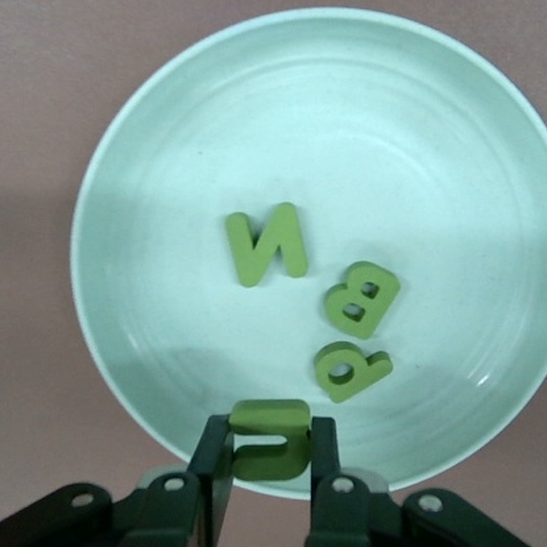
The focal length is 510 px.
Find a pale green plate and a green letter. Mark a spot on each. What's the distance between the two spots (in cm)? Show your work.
Pale green plate: at (421, 169), depth ≈ 20.7 cm
Green letter: at (280, 235), depth ≈ 20.6 cm
Gap across the image ≈ 6.3 cm
Depth gap = 20.7 - 20.6 = 0.1 cm
Distance = sqrt(gap across the image^2 + depth gap^2) = sqrt(6.3^2 + 0.1^2) = 6.3 cm
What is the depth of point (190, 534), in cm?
9.4
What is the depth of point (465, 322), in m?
0.221
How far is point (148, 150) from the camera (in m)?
0.198
